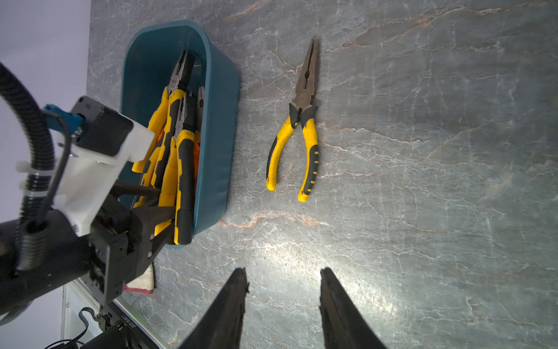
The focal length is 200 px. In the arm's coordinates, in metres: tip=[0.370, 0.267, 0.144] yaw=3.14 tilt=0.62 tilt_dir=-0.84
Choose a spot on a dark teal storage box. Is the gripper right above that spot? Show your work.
Dark teal storage box: at (218, 121)
Going straight down, the gripper lands at: (333, 218)
Gap right in the picture ≈ -0.125 m
Gap up in the picture ≈ 0.101 m
Picture right, in the arm's axes = (cos(yaw), sin(yaw)) = (cos(3.14), sin(3.14)) = (-1.000, 0.002)
Picture up, in the arm's axes = (-sin(yaw), cos(yaw)) = (-0.002, -1.000)
Move = gap right × picture right + gap up × picture up = -0.125 × (-1.000, 0.002) + 0.101 × (-0.002, -1.000) = (0.125, -0.101) m
Target = tip + move = (0.370, 0.267) + (0.125, -0.101) = (0.495, 0.166) m
Distance to move = √(0.125² + (-0.101)²) = 0.161 m
Lined up (within 0.02 m)? 0.161 ≥ 0.02, so no
